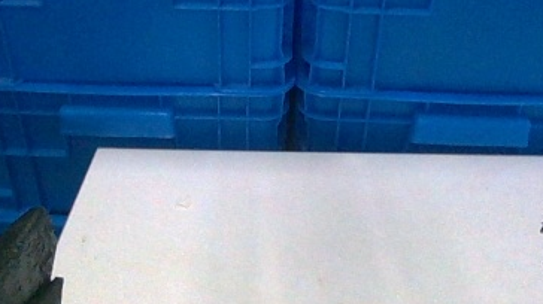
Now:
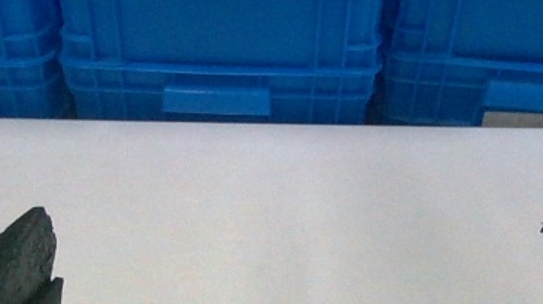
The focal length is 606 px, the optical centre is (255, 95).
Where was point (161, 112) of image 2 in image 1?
[407, 143]
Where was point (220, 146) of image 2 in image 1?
[490, 182]
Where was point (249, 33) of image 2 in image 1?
[518, 60]
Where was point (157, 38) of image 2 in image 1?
[416, 65]
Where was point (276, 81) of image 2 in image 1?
[535, 110]
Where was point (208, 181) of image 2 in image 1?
[500, 222]
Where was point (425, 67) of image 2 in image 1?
out of view
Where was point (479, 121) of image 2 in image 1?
out of view
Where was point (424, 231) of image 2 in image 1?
out of view
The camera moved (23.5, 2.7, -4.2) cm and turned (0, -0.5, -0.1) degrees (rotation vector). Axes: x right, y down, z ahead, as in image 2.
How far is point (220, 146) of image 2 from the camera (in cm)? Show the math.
In image 1: (490, 182)
Lens distortion: small
Corrected for the turn = (490, 182) rotated by (0, 0.5, 0.1) degrees = (496, 183)
Shift in x = 496 - 220 = 276 px
Pixels from centre = 496 - 255 = 241 px
Depth = (focal length · move right - pixels from centre · move ahead) / shift = (606 · 23.5 - 241 · (-4.2)) / 276 = (14241 - (-1012.2)) / 276 = 15253.2 / 276 = 55.3 cm
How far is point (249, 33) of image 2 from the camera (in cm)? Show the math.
In image 1: (518, 60)
Lens distortion: small
Corrected for the turn = (518, 60) rotated by (0, 0.5, 0.1) degrees = (524, 60)
Shift in x = 524 - 249 = 275 px
Pixels from centre = 524 - 255 = 269 px
Depth = (focal length · move right - pixels from centre · move ahead) / shift = (606 · 23.5 - 269 · (-4.2)) / 275 = (14241 - (-1129.8)) / 275 = 15370.8 / 275 = 55.9 cm
